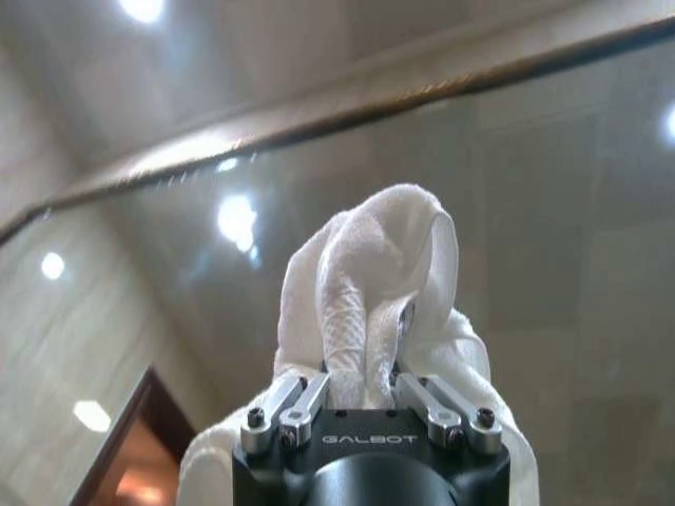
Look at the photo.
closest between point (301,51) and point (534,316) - Point (301,51)
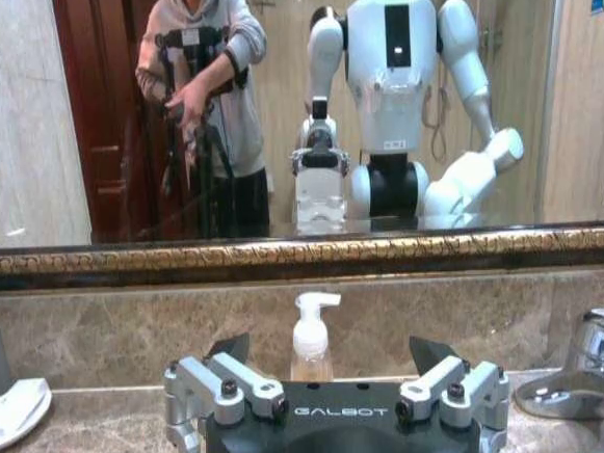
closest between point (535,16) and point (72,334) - Point (72,334)
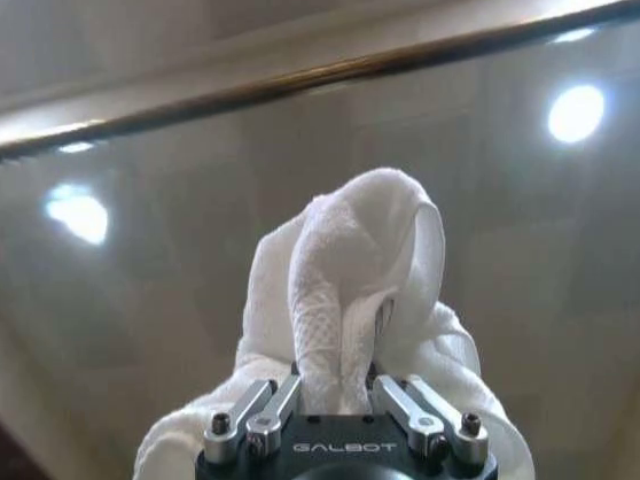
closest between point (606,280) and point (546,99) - Point (546,99)
